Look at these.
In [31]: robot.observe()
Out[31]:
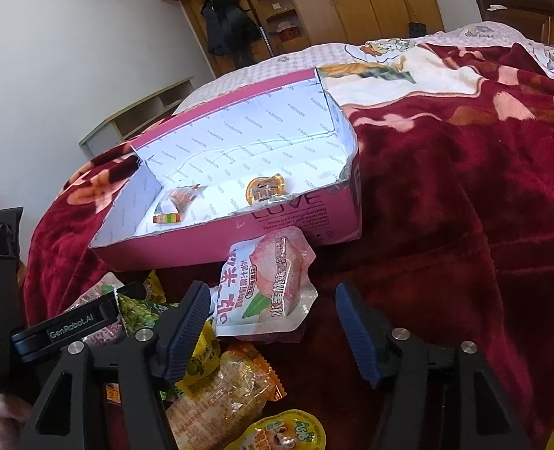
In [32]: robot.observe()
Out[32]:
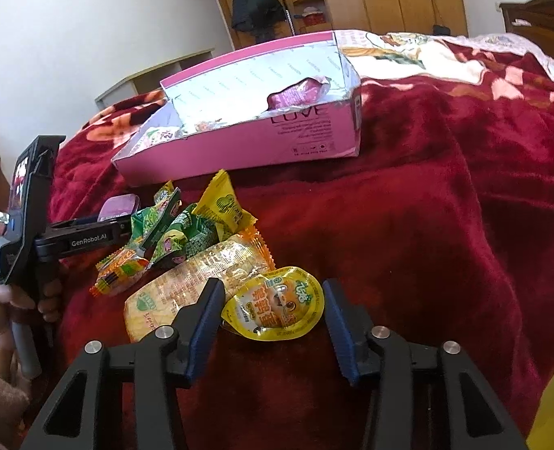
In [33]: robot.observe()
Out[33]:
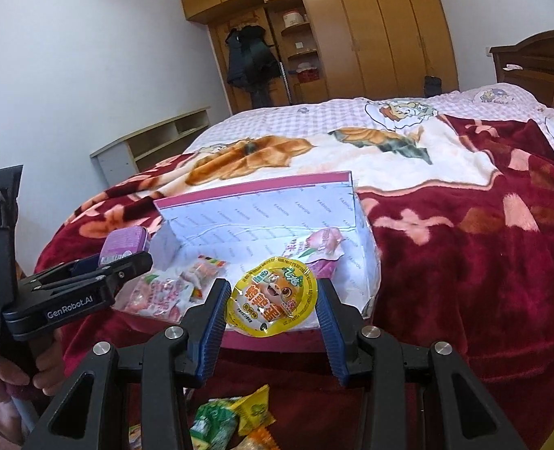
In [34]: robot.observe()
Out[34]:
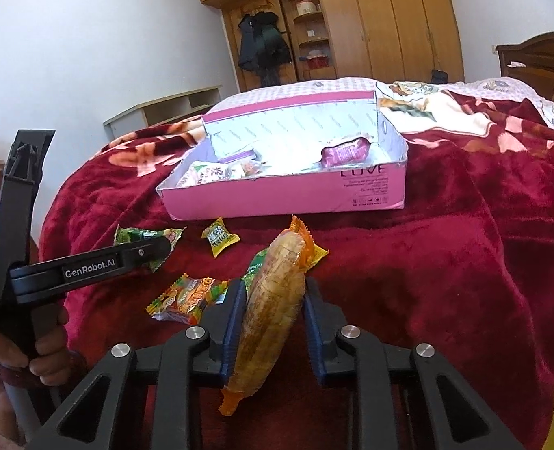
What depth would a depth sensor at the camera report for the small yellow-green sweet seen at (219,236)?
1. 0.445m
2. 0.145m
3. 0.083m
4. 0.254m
4
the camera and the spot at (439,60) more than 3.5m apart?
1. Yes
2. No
2
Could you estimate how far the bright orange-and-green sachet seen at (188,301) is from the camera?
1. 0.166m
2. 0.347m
1
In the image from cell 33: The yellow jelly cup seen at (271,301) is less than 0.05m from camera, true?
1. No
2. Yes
1
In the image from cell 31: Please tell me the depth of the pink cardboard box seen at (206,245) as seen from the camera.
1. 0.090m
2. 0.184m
2
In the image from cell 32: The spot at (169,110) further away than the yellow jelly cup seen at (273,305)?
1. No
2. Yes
2
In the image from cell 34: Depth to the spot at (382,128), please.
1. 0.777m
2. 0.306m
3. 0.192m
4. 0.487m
2
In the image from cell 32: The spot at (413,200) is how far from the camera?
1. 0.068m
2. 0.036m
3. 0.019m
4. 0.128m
4
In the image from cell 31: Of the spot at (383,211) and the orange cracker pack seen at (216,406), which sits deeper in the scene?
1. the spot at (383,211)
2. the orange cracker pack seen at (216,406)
1
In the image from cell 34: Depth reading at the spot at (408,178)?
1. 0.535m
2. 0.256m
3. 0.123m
2
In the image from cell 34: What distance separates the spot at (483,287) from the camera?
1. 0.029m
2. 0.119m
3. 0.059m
2
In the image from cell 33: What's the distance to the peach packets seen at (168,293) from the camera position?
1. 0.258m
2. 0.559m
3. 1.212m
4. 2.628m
1
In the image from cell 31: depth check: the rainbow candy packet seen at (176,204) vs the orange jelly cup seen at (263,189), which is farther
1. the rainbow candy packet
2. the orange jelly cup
1
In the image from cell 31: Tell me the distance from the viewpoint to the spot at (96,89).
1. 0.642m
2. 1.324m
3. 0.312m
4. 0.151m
2
